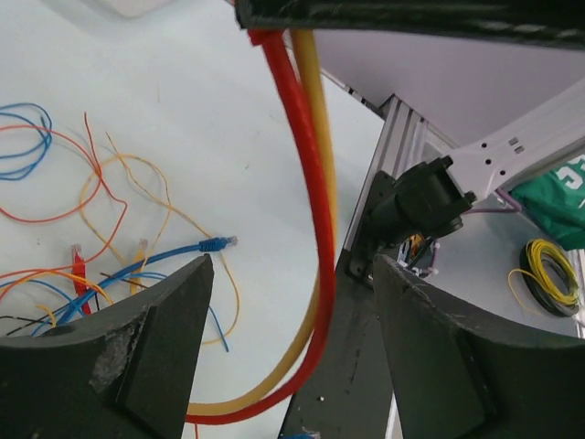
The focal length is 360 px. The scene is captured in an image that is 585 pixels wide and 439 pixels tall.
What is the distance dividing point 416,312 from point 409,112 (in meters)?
0.673

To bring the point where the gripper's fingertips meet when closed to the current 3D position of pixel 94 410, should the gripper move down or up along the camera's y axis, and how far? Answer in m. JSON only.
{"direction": "down", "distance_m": 0.017}

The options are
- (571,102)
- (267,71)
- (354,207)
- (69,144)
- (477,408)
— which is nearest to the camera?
(477,408)

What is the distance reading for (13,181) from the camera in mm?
330

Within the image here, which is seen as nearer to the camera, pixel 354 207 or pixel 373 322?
pixel 373 322

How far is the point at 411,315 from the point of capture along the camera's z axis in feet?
0.336

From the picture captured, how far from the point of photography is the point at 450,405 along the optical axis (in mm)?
78

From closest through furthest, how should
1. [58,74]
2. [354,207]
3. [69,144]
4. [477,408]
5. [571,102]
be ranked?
[477,408] → [571,102] → [69,144] → [58,74] → [354,207]

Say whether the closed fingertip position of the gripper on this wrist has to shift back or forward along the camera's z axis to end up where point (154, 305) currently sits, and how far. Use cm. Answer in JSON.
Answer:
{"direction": "back", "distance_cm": 5.7}

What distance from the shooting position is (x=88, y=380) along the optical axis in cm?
6.2

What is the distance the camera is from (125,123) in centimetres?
40.8

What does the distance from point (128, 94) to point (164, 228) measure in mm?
177

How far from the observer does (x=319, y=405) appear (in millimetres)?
375

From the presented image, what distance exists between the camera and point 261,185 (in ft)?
1.514

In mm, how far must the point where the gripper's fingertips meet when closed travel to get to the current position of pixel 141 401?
79

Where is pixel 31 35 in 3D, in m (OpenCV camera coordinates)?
(-0.297, -0.210, 0.399)

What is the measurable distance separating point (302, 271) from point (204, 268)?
0.997 feet

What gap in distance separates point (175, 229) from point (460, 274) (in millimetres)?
441

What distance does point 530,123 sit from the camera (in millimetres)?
356

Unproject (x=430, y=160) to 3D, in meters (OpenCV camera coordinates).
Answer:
(0.247, -0.114, 0.655)

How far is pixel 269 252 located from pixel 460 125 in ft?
1.624

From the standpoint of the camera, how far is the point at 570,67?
0.559m

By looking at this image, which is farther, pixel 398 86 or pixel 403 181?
pixel 398 86

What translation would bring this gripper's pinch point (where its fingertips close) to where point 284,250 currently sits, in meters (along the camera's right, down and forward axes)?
(-0.011, 0.016, 0.287)

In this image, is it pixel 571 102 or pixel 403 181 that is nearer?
pixel 571 102

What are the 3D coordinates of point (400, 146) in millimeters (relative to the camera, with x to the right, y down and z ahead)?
(187, -134, 635)

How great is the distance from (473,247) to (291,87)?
2.033ft
